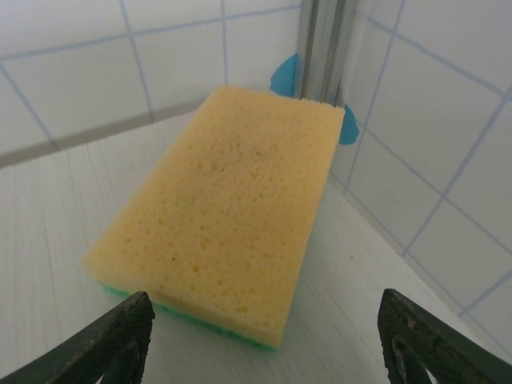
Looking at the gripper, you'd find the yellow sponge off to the left in this shot.
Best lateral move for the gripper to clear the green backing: right.
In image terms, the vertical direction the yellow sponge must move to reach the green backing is down.
